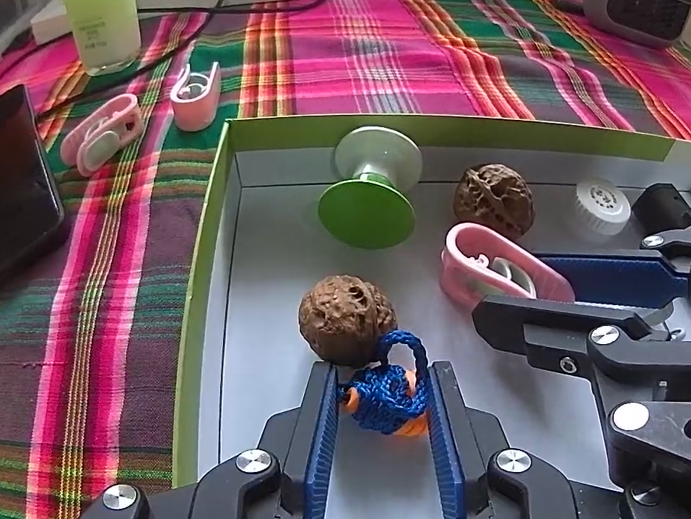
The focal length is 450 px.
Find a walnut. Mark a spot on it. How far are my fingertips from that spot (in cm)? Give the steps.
Where the fingertips would meet: at (379, 378), depth: about 13.1 cm
Walnut: at (346, 311), depth: about 12.3 cm
Forward = object depth - fingertip depth = 12.3 - 13.1 = -0.8 cm
Right of the fingertips: about -0.9 cm
Down from the fingertips: about -2.1 cm
Straight-line distance = sqrt(forward^2 + right^2 + down^2) = sqrt((-0.8)^2 + (-0.9)^2 + (-2.1)^2) = 2.4 cm
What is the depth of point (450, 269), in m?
0.15
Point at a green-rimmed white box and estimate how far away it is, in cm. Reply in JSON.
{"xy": [262, 243], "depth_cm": 16.2}
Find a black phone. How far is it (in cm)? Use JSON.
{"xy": [1, 217], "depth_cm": 14.9}
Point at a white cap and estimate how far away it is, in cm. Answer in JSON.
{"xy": [598, 204], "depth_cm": 16.6}
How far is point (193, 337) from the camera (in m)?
0.10
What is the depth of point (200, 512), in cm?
6.3
